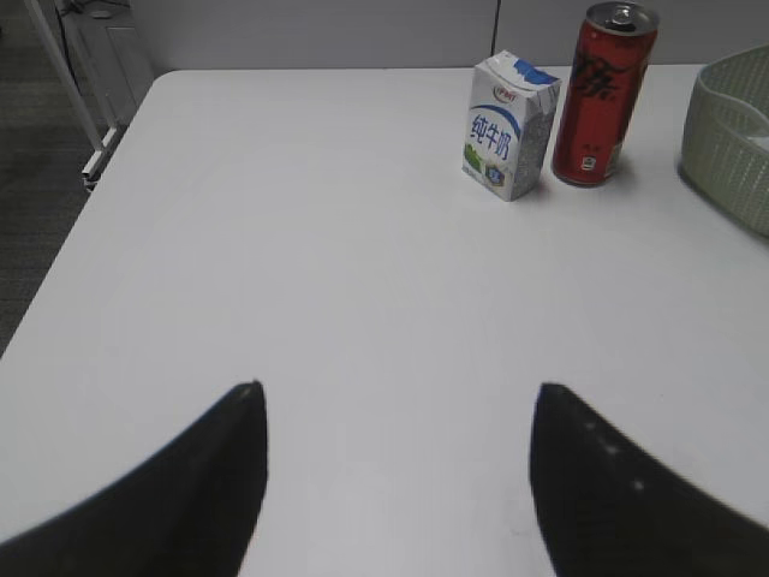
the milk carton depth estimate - 44.2 centimetres
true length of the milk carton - 10.9 centimetres
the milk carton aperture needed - 6.8 centimetres
